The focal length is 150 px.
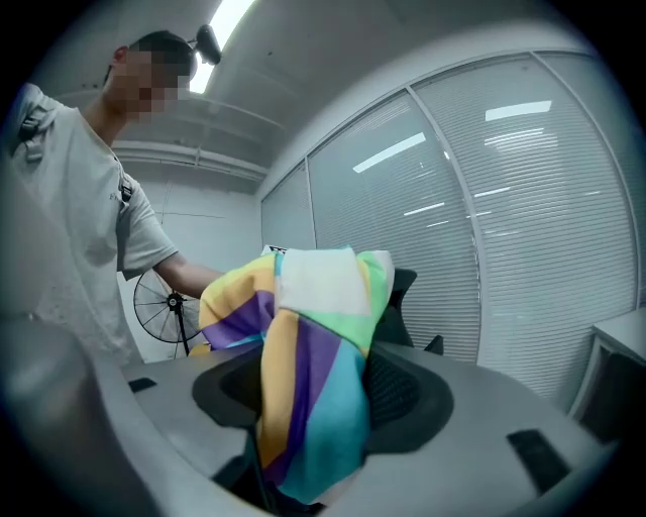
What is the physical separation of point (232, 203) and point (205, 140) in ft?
3.606

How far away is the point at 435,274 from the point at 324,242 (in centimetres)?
80.8

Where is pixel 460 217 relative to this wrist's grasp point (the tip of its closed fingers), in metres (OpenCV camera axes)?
(0.670, -0.267, 0.462)

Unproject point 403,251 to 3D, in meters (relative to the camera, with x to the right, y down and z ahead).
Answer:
(0.449, -0.057, 0.788)

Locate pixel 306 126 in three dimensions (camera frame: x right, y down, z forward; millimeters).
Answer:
(-173, -1478, 1339)

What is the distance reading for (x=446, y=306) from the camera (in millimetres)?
622

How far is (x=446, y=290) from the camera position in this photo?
0.626m

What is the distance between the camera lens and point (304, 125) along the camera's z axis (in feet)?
4.465

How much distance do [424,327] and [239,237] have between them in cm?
223.7

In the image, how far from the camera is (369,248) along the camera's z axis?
0.933 meters

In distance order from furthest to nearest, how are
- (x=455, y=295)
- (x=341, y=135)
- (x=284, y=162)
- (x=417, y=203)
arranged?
(x=284, y=162) → (x=341, y=135) → (x=417, y=203) → (x=455, y=295)

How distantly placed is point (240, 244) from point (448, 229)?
86.95 inches

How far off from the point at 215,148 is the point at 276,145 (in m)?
0.947

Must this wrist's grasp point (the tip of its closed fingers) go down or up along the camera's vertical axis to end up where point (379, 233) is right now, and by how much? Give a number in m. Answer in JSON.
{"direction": "up", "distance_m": 0.226}

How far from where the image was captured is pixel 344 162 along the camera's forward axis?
1.045 meters

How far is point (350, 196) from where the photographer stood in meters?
1.022

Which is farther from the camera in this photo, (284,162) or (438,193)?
(284,162)

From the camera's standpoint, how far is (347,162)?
1.023 meters

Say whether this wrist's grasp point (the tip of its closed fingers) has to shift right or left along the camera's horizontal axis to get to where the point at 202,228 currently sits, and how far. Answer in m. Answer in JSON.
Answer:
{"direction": "left", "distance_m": 1.570}

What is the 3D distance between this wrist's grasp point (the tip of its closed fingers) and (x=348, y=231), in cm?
99.6

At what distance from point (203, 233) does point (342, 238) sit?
1.814 metres

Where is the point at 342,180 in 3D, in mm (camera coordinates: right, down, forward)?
(154, -620, 1068)

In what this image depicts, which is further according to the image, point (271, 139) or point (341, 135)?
point (271, 139)

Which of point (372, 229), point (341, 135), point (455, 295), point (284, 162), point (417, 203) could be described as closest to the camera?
point (455, 295)

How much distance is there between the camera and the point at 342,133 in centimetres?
103.8

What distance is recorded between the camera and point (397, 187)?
0.789 meters

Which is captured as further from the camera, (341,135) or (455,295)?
(341,135)
